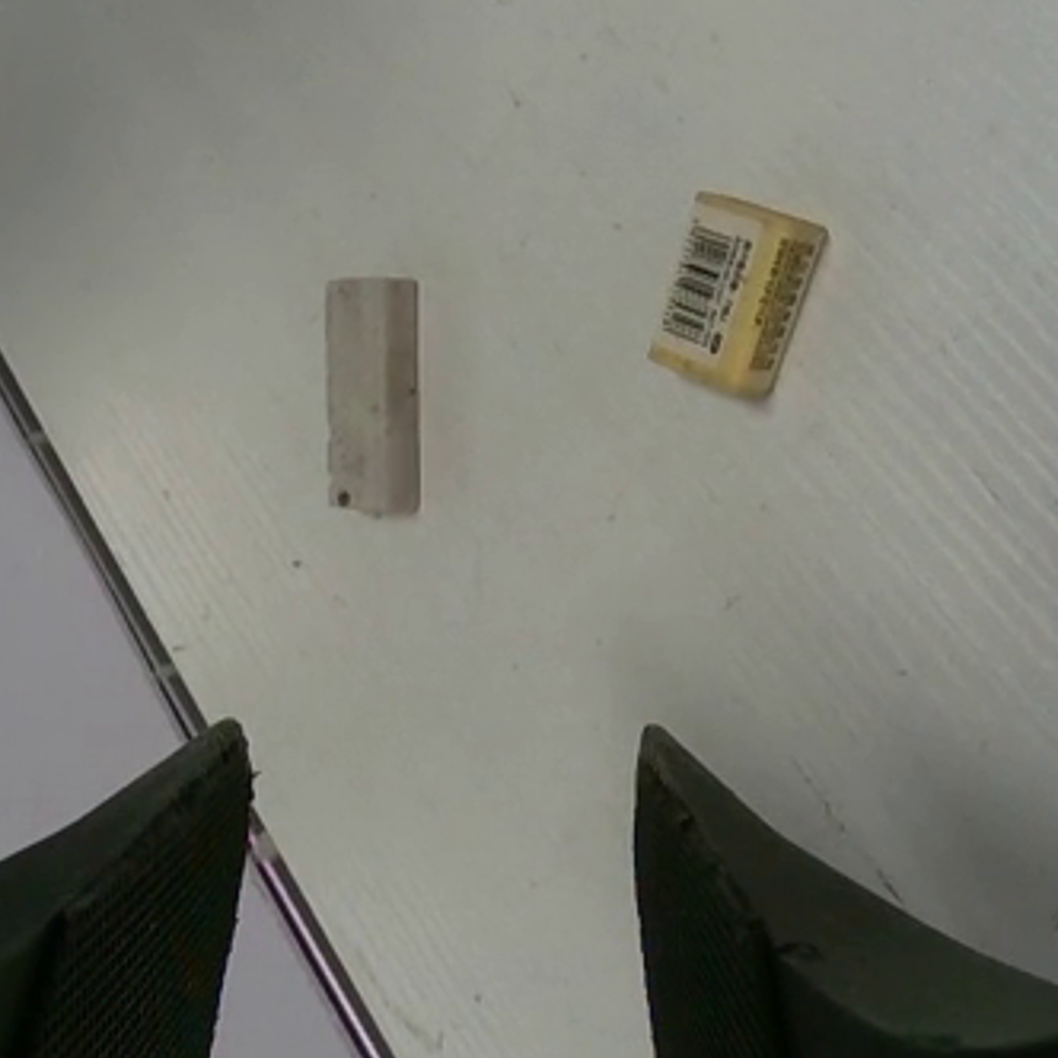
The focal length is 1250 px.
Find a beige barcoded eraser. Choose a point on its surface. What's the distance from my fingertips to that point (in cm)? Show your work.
Where the fingertips would meet: pixel (438, 754), depth ≈ 14.9 cm
Beige barcoded eraser: pixel (750, 259), depth ≈ 22.2 cm
Forward = object depth - fingertip depth = 22.2 - 14.9 = 7.3 cm
Right of the fingertips ≈ 5.2 cm
Down from the fingertips ≈ -8.0 cm
Straight-line distance = √(forward² + right² + down²) = √(7.3² + 5.2² + (-8.0)²) = 12.0 cm
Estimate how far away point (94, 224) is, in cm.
37.4
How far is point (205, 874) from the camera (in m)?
0.125
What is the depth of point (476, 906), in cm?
30.8
